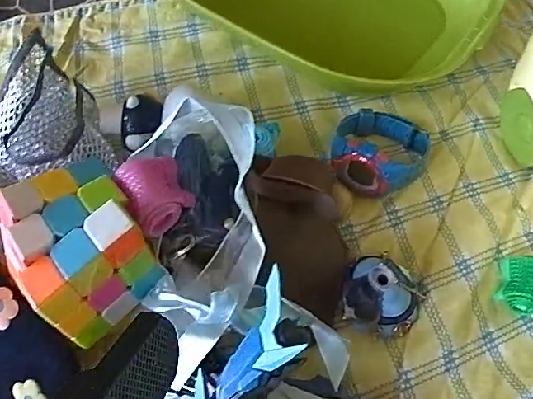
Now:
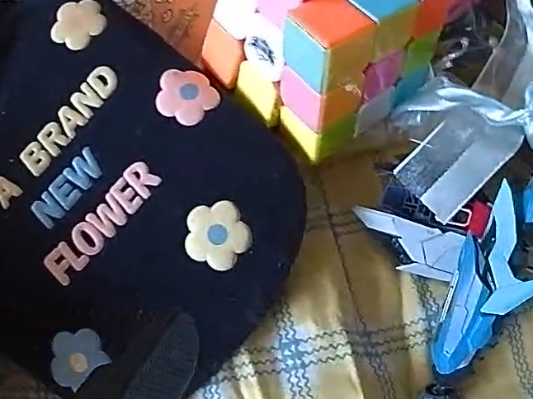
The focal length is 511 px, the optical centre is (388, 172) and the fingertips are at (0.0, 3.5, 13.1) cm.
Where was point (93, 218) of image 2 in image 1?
out of view
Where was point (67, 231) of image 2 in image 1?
out of view
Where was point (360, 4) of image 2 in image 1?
[59, 264]
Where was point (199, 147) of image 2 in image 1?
[10, 344]
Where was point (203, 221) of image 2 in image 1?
[20, 392]
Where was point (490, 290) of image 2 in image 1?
out of view
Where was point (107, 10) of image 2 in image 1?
out of view
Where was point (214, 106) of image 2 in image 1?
[14, 315]
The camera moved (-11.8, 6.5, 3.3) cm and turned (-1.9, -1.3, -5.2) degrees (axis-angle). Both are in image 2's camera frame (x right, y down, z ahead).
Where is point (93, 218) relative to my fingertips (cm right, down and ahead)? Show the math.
Match in image 1: out of view, so can't triangulate
Depth ≈ 13.9 cm
Right of the camera ≈ -9.1 cm
Down from the camera ≈ 1.4 cm
Offset = (right, down, depth) - fingertips = (-9.1, 1.4, 13.9) - (0.0, 3.5, 13.1) = (-9.1, -2.1, 0.8) cm
Between the fingers? no
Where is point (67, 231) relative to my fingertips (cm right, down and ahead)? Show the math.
Match in image 1: out of view, so can't triangulate
Depth ≈ 13.5 cm
Right of the camera ≈ -10.0 cm
Down from the camera ≈ 1.8 cm
Offset = (right, down, depth) - fingertips = (-10.0, 1.8, 13.5) - (0.0, 3.5, 13.1) = (-10.0, -1.7, 0.4) cm
Between the fingers? no
